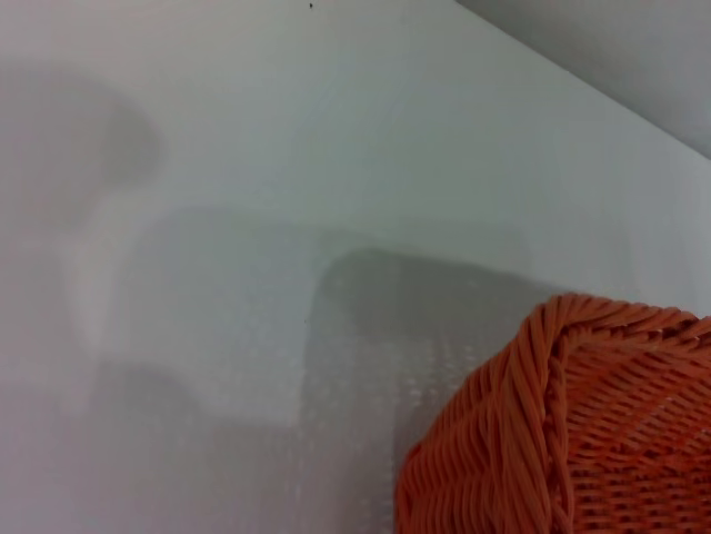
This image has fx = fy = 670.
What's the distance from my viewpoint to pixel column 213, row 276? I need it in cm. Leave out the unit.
23.7
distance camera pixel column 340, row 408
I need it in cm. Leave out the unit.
25.6
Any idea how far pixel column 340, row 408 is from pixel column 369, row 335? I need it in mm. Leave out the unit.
32
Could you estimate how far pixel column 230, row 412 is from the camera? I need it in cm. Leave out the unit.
23.0
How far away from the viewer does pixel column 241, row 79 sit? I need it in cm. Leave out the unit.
26.2
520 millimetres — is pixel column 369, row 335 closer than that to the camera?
Yes
